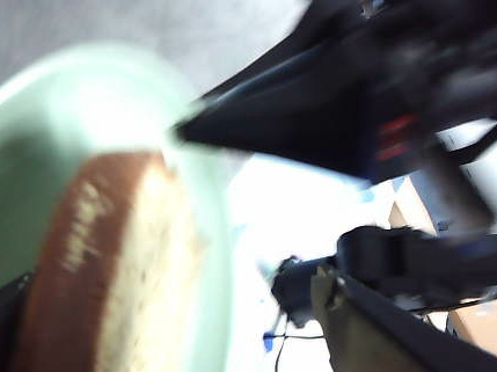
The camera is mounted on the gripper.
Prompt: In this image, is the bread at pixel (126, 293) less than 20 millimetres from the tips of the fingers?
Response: no

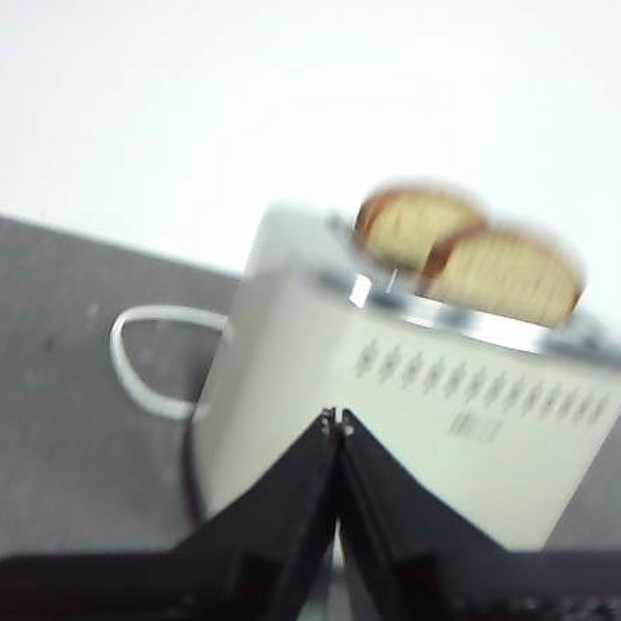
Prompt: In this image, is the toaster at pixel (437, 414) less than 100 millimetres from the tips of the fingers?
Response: no

